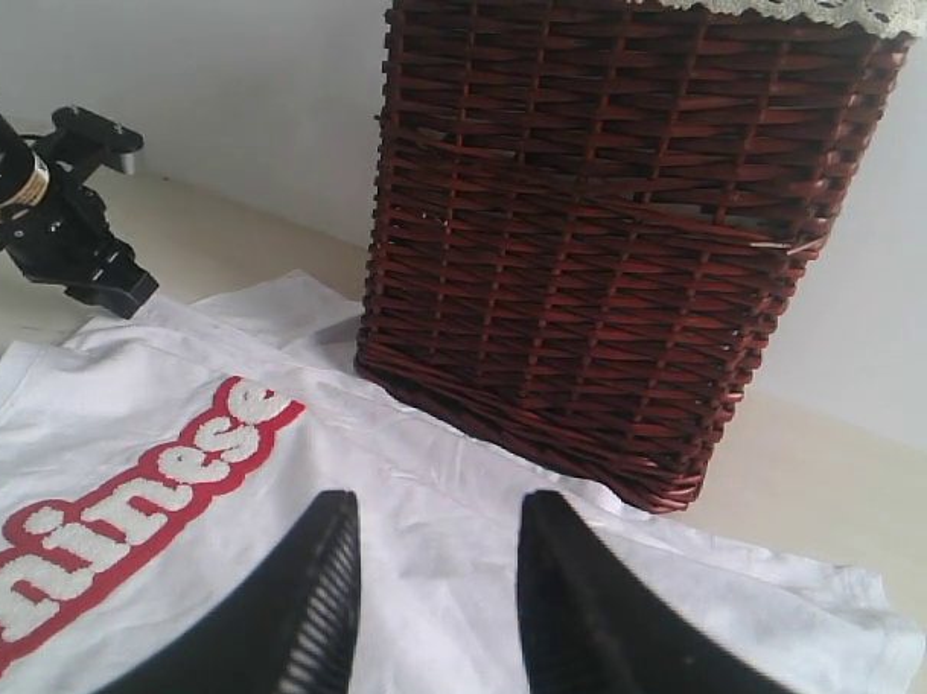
- L/R offset from the jaws to the basket at [614, 178]: Right by 105 mm.
- gripper line to the basket at [614, 178], vertical (wrist cam): Up by 6 mm.
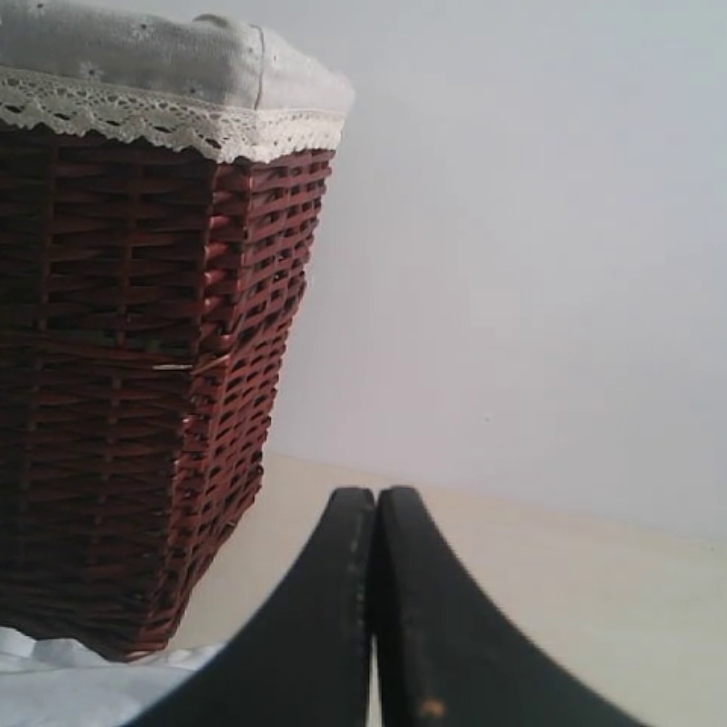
- L/R offset from the jaws to the basket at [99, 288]: Left by 133 mm.
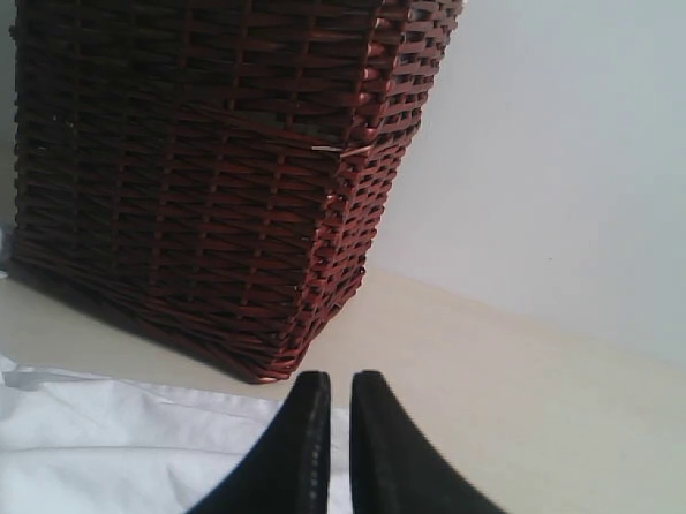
- L/R offset from the jaws to the basket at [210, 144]: Left by 84 mm.
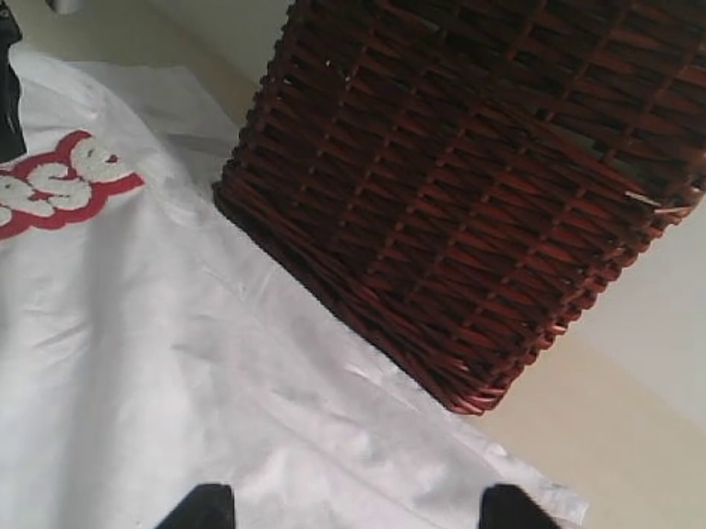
- L/R offset from the jaws to the basket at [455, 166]: Right by 68 mm.
